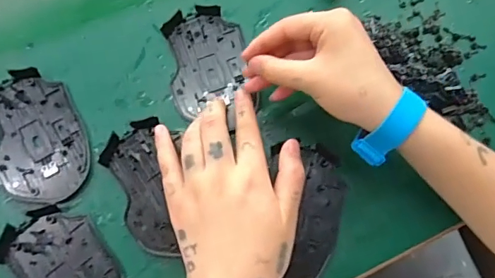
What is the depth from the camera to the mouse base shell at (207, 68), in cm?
40.0
